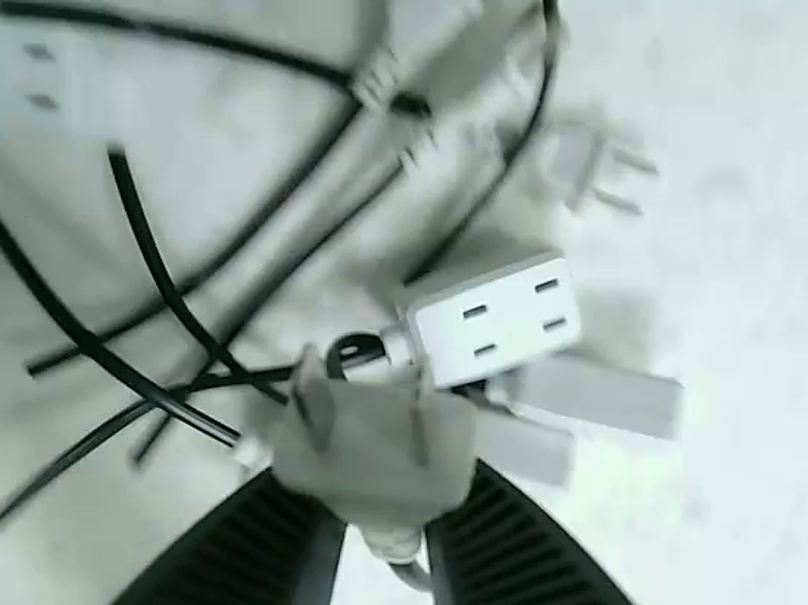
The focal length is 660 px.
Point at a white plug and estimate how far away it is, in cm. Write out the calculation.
Position in the image: (479, 317)
Edges: (386, 344), (573, 291)
Apparent span = √((573 − 386)² + (344 − 291)²) = 194 px
Real span ≈ 5.6 cm
Depth = focal length × real span / apparent span = 660 × 5.6 / 194 = 19.1 cm
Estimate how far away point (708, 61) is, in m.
0.190
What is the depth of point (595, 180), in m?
0.194
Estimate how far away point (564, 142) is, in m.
0.190
